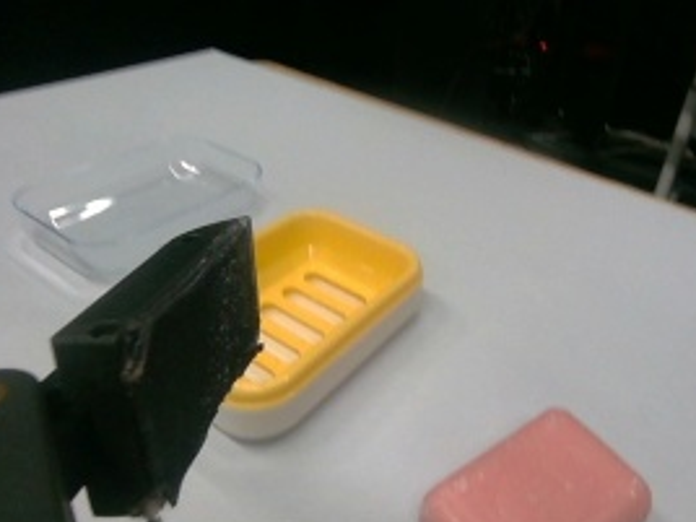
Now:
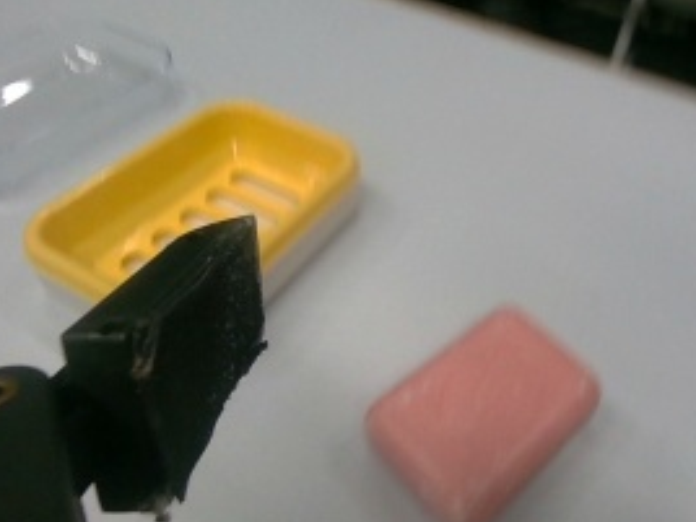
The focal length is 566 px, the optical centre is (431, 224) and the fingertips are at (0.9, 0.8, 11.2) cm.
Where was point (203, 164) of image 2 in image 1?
[282, 264]
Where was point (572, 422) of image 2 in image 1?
[624, 521]
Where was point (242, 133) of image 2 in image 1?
[318, 239]
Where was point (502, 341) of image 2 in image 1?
[554, 439]
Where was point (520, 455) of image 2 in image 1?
out of view
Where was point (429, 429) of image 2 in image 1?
[484, 518]
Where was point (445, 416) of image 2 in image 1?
[499, 506]
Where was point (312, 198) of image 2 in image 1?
[379, 298]
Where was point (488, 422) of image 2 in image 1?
[541, 514]
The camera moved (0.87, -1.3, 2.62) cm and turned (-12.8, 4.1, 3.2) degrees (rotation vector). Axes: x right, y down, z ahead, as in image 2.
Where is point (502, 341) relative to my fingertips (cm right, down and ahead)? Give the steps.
Same point in image 1: (554, 439)
Lens distortion: small
Corrected for the turn = (554, 439) rotated by (12.8, -4.1, -3.2) degrees = (514, 296)
Disparity in y = 296 - 341 = -45 px
Pixels from centre = 296 - 224 = 72 px
Depth = (focal length × move down - pixels from centre × move ahead) / disparity = (566 × (-1.3) - 72 × 2.62) / (-45) = (-735.8 - 188.64) / (-45) = -924.44 / (-45) = 20.5 cm
Right of the camera = (x - centre x) × depth / focal length = (502 - 431) × 20.5 / 566 = 2.6 cm
Down from the camera = (y - centre y) × depth / focal length = (341 - 224) × 20.5 / 566 = 4.2 cm
Offset = (right, down, depth) - fingertips = (2.6, 4.2, 20.5) - (0.9, 0.8, 11.2) = (1.7, 3.4, 9.3) cm
Is that point where the fingertips would close? no
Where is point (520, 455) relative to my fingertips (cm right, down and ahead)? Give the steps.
Same point in image 1: out of view, so can't triangulate
Estimated depth ≈ 18.2 cm
Right of the camera = (x - centre x) × depth / focal length = (520 - 431) × 18.2 / 566 = 2.9 cm
Down from the camera = (y - centre y) × depth / focal length = (455 - 224) × 18.2 / 566 = 7.4 cm
Offset = (right, down, depth) - fingertips = (2.9, 7.4, 18.2) - (0.9, 0.8, 11.2) = (2.0, 6.6, 7.0) cm
Is that point where the fingertips would close? no
